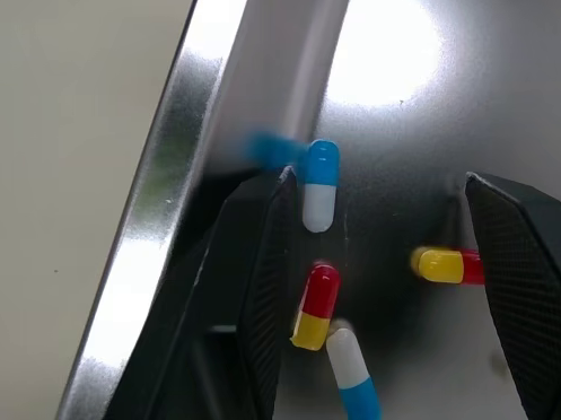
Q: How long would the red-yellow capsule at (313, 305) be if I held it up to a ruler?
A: 1.9 centimeters
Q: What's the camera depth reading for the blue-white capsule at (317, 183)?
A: 10.1 centimeters
